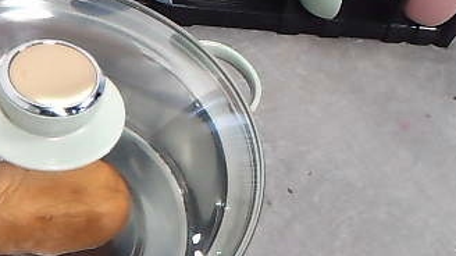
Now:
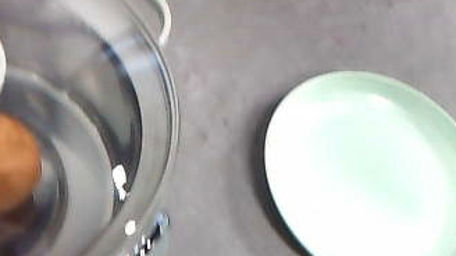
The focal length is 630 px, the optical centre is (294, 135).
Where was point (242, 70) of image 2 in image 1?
[310, 143]
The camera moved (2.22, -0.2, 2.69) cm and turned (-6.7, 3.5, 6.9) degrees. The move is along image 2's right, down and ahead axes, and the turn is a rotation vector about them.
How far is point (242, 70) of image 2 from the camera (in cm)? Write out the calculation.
Match in image 1: (310, 143)
Lens distortion: small
Corrected for the turn = (310, 143) rotated by (6.7, -3.5, -6.9) degrees = (268, 70)
Disparity in x = 268 - 242 = 26 px
Pixels from centre = 268 - 294 = -26 px
Depth = (focal length * move right - pixels from centre * move ahead) / disparity = (630 * 2.22 - (-26) * 2.69) / 26 = (1398.6 - (-69.94)) / 26 = 1468.54 / 26 = 56.5 cm
